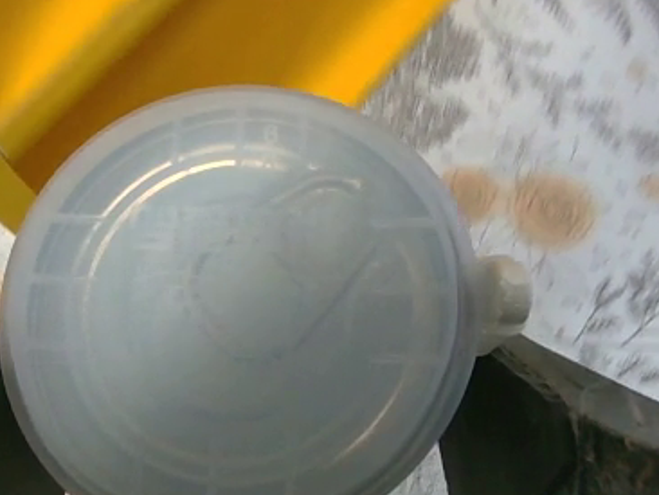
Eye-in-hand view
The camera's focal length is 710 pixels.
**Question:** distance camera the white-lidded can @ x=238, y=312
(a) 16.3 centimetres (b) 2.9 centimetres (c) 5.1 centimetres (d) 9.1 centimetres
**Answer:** d

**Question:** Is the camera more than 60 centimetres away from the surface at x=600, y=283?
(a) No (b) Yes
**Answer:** a

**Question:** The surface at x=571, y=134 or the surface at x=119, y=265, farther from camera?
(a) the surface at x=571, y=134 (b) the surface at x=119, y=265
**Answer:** a

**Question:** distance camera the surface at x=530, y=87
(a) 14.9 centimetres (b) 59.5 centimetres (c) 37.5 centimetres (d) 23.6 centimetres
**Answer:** c

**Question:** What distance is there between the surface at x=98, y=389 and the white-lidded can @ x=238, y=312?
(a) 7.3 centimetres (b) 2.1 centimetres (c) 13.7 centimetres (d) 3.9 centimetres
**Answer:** b

